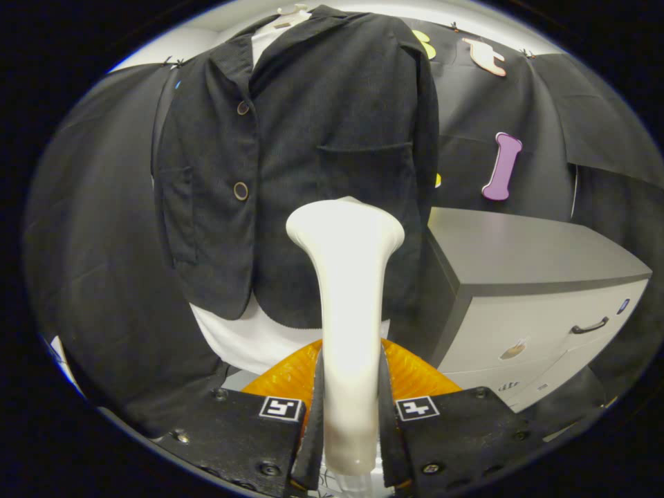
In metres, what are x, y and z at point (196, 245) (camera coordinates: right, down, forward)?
(-0.198, -0.008, 0.287)

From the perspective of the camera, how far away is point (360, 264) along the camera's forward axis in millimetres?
131

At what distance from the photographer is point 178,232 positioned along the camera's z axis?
291 millimetres

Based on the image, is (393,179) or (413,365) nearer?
(413,365)

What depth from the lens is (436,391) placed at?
7.2 centimetres

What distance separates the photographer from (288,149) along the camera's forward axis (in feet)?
0.751

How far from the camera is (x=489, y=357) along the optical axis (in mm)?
193

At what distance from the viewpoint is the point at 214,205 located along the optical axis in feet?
0.865

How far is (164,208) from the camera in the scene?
285 millimetres

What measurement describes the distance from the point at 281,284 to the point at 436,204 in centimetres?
63.2

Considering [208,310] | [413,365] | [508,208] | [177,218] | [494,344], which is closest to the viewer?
[413,365]

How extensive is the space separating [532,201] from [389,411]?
0.994 m

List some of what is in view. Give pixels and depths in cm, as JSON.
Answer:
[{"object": "black button-front jacket", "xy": [314, 173], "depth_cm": 23.3}, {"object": "grey-topped drawer cabinet", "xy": [528, 290], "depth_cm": 15.1}, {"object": "cream plastic garment steamer", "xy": [347, 304], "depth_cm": 12.0}]

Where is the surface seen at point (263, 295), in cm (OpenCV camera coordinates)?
(-9.1, 6.9, 28.2)

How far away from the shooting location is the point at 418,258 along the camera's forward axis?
263 mm

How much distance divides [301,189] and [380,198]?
85 millimetres

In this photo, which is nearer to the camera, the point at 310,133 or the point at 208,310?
the point at 310,133

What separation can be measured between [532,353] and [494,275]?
172 millimetres
